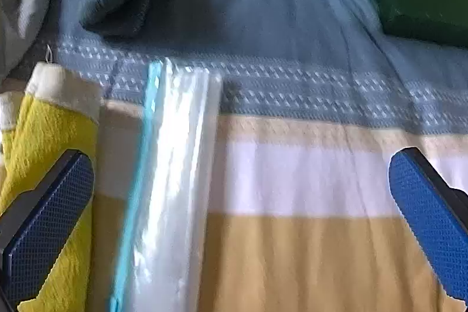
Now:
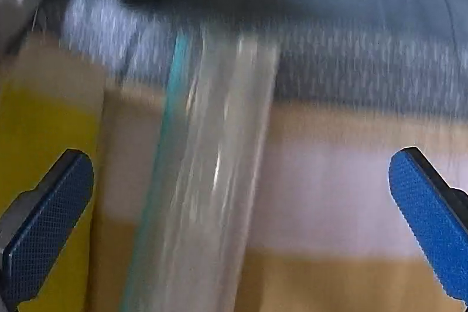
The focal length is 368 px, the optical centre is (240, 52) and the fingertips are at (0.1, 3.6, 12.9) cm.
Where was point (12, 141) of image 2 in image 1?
[32, 138]
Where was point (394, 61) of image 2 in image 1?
[303, 84]
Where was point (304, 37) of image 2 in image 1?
[238, 68]
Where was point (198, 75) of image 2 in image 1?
[165, 96]
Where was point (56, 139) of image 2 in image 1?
[65, 139]
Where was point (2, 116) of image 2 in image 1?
[23, 119]
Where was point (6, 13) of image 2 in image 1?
[11, 41]
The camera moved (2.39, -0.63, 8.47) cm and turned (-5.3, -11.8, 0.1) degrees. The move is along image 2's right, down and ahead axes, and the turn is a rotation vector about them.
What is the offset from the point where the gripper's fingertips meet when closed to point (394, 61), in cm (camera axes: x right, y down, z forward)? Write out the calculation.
Match in image 1: (303, 84)
Lens distortion: noticeable, but triangulation still works here
With the camera's turn undone = (303, 84) rotated by (5.3, 11.8, -0.1) degrees = (385, 50)
Shift in y = 50 − 61 = -11 px
Pixels from centre = 50 − 52 = -2 px
Depth = (focal length × move down − pixels from centre × move ahead) / shift = (368 × (-0.63) − (-2) × 8.47) / (-11) = (-231.84 − (-16.94)) / (-11) = -214.9 / (-11) = 19.5 cm
Right of the camera ≈ 8.7 cm
Down from the camera ≈ 0.5 cm
Offset = (right, down, depth) − fingertips = (8.7, 0.5, 19.5) − (0.1, 3.6, 12.9) = (8.6, -3.1, 6.6) cm
Would the fingertips close on that exact spot? no
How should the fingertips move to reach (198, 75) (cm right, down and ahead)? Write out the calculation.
Match in image 1: (165, 96)
Lens distortion: small
With the camera's turn undone = (165, 96) rotated by (5.3, 11.8, -0.1) degrees = (242, 61)
Shift in x = 242 − 198 = 44 px
Pixels from centre = 242 − 240 = 2 px
Depth = (focal length × move right − pixels from centre × move ahead) / shift = (368 × 2.39 − 2 × 8.47) / 44 = (879.52 − 16.94) / 44 = 862.58 / 44 = 19.6 cm
Right of the camera = (x − centre x) × depth / focal length = (198 − 240) × 19.6 / 368 = -2.2 cm
Down from the camera = (y − centre y) × depth / focal length = (75 − 52) × 19.6 / 368 = 1.2 cm
Offset = (right, down, depth) − fingertips = (-2.2, 1.2, 19.6) − (0.1, 3.6, 12.9) = (-2.3, -2.4, 6.7) cm
Would the fingertips close on that exact spot? no
